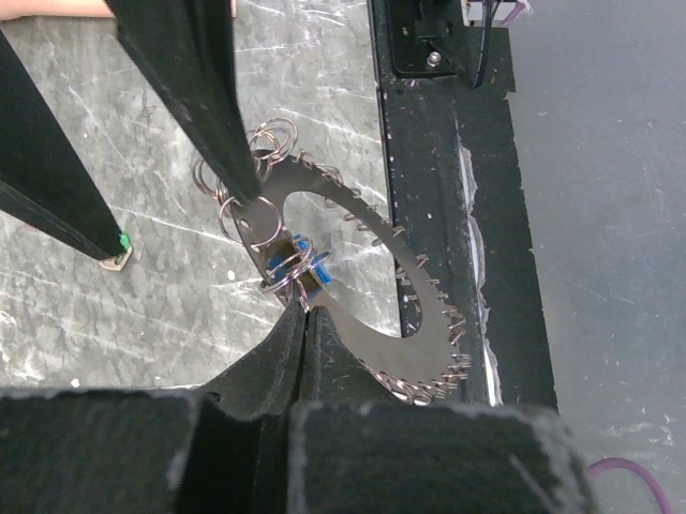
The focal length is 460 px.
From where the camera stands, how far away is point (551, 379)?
1.243 ft

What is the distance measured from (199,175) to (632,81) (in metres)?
0.41

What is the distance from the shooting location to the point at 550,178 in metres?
0.41

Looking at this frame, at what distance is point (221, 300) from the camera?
0.37m

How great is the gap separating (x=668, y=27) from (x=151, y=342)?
55.9 cm

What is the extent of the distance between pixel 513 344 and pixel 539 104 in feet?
0.72

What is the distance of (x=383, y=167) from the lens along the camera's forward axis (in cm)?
40.3

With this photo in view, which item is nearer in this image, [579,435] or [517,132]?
[579,435]

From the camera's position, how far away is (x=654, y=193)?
42.2 centimetres

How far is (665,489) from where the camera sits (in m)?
0.37

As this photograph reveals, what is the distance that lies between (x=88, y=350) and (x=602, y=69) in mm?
515

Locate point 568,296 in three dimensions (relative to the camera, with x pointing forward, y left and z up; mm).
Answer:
(394, -190, -33)

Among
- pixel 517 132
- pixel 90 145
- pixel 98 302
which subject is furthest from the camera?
pixel 517 132

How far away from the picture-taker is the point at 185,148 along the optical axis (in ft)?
1.27

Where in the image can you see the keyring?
(364, 327)

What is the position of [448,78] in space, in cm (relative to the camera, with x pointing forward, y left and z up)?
(42.1, -9.5, 16.1)

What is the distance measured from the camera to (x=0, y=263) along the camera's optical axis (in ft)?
1.16

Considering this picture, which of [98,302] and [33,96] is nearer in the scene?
[33,96]
